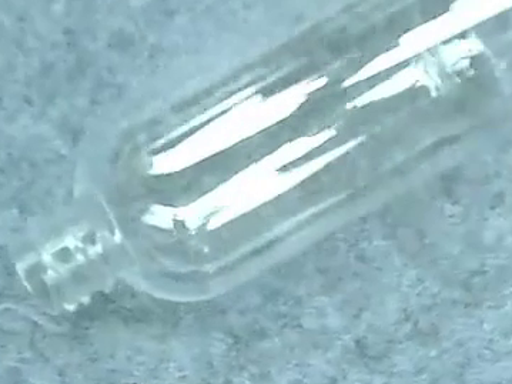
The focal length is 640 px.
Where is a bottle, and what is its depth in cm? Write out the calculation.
Pixel: (213, 189)
Edges: (273, 50), (362, 213)
Span in the image = √((362 − 273)² + (213 − 50)²) = 186 px
True span ≈ 4.2 cm
Distance = focal length × true span / span in the image = 640 × 4.2 / 186 = 14.5 cm
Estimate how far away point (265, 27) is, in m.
0.135
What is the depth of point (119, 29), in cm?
13.0
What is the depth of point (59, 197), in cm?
13.7
